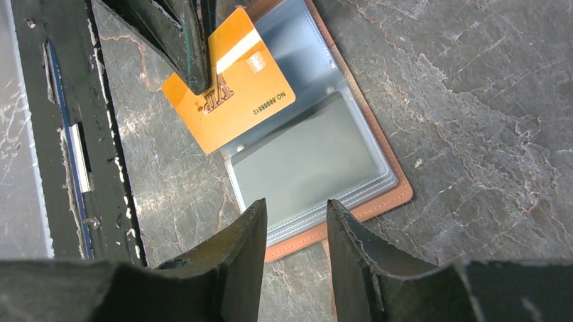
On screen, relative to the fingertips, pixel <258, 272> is lower.
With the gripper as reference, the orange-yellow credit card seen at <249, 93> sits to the left.
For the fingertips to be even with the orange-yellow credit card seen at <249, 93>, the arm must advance 2.4 inches.
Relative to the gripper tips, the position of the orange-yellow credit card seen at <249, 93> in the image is higher.
